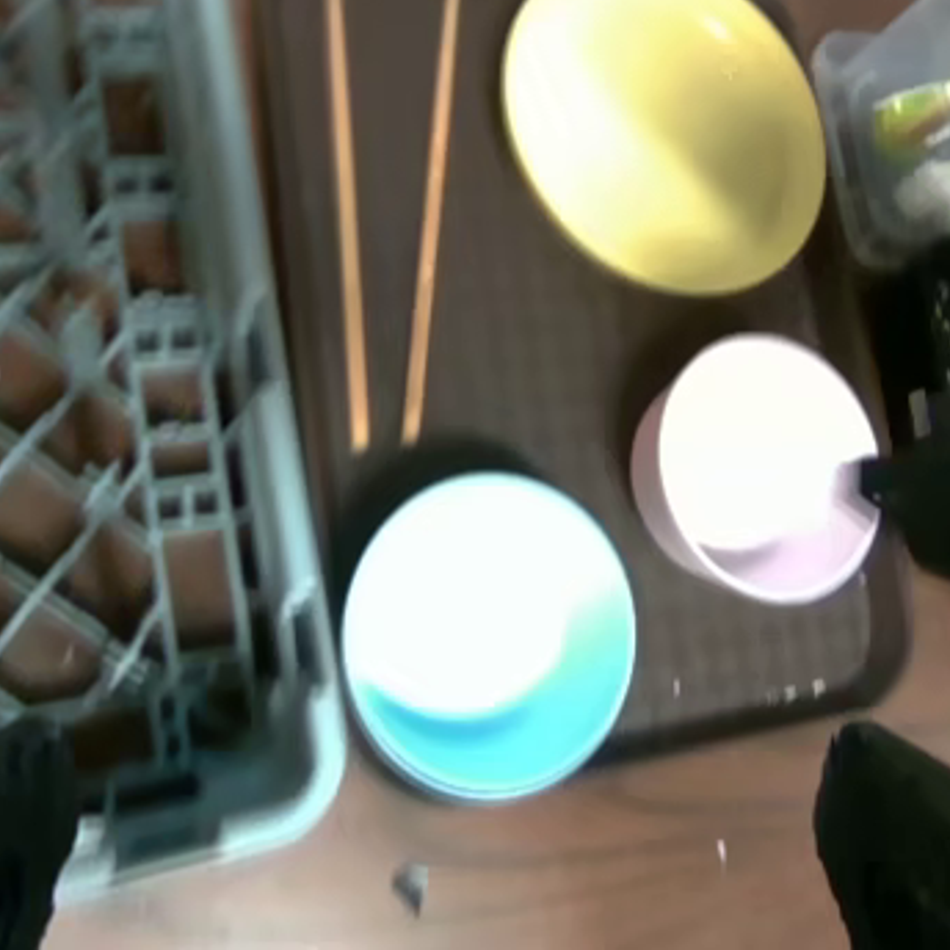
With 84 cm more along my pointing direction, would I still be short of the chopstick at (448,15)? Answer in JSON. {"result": false}
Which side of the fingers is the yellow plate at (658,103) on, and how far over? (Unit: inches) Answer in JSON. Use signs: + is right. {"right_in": 4.6}
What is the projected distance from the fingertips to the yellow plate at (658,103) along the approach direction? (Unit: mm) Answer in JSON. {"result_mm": 429}
